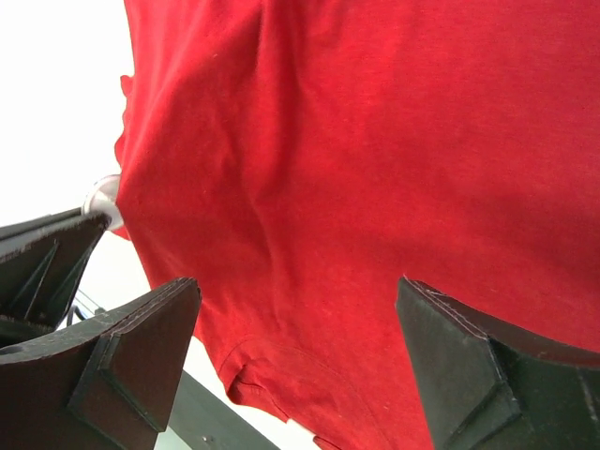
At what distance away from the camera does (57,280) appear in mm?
236

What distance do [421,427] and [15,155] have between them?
2.404 feet

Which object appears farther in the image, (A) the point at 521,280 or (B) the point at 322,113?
(B) the point at 322,113

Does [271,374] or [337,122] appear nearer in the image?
[337,122]

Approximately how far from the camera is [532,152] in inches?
6.01

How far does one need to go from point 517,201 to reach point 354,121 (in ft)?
0.30

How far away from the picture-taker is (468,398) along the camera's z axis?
0.09 m

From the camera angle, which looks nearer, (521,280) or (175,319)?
(175,319)

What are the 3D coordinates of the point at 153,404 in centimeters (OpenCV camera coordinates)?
(-4.2, 5.3, 10.7)

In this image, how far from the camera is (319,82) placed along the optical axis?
21.3cm

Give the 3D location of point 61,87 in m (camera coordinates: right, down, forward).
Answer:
(-0.304, -0.175, 0.469)

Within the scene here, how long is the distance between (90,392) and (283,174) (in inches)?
7.51

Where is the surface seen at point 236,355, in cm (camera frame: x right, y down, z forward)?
(-5.8, 12.5, 34.9)

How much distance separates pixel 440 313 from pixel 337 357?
0.17 metres

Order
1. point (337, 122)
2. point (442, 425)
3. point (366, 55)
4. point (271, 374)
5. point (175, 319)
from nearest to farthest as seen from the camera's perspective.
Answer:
point (442, 425)
point (175, 319)
point (366, 55)
point (337, 122)
point (271, 374)

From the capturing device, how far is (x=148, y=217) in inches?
10.68

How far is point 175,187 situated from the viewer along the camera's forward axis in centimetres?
26.9

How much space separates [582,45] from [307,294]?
201 millimetres

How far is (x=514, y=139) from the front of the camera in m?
0.16

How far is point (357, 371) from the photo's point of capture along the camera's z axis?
0.25 m

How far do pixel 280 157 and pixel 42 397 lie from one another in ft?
0.66

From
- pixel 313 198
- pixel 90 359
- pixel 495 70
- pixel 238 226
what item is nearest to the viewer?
pixel 90 359

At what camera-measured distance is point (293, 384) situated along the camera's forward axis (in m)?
0.30
